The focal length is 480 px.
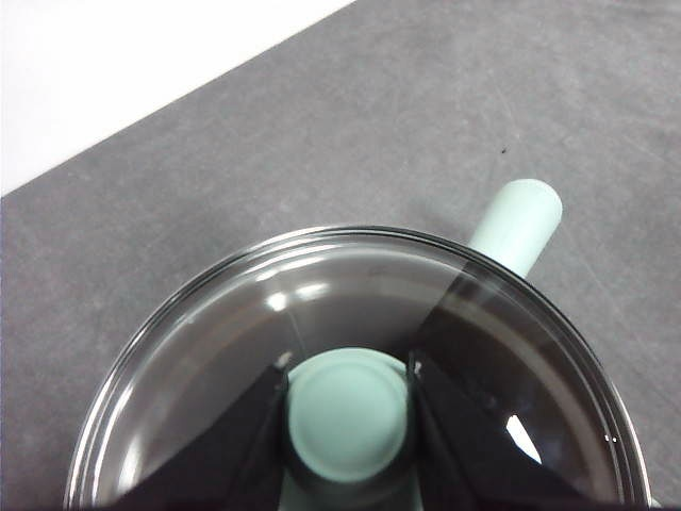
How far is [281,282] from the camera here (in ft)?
0.552

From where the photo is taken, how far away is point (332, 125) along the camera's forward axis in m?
0.444

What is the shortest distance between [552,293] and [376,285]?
0.205 meters

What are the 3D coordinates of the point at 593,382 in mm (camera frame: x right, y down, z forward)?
(73, 38, 146)

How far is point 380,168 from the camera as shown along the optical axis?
16.06 inches

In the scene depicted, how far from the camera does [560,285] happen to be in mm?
333

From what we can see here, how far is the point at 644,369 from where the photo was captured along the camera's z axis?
0.970 feet

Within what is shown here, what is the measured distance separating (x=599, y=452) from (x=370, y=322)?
7.9cm

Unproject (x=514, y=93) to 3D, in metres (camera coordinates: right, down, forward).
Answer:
(0.155, -0.152, 0.453)

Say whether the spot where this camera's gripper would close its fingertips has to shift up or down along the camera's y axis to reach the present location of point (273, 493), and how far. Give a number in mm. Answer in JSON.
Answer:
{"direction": "down", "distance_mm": 21}

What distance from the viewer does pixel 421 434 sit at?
106mm

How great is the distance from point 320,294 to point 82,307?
25.3 centimetres

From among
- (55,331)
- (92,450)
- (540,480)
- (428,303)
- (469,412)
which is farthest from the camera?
(55,331)

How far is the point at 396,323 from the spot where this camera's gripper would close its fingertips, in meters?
0.048

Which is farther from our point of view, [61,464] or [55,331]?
[55,331]

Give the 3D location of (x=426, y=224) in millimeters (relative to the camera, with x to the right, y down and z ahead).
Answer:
(60, -24, 371)

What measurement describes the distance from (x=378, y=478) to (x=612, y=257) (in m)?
0.313

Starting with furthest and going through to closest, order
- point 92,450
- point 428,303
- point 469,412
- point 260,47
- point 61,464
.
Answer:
point 260,47 > point 61,464 > point 428,303 > point 92,450 > point 469,412

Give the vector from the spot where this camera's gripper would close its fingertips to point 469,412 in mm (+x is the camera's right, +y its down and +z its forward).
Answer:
(24, 3, -22)

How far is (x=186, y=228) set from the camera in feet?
1.259

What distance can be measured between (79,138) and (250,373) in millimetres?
385

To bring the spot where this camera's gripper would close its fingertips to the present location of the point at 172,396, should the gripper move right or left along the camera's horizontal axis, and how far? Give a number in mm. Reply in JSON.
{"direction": "left", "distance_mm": 56}

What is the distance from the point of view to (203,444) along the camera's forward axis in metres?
0.091

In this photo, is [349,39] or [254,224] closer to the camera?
[254,224]

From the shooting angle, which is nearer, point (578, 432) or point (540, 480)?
point (540, 480)

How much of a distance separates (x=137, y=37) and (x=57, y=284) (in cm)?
22.5

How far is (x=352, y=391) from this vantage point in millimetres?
98
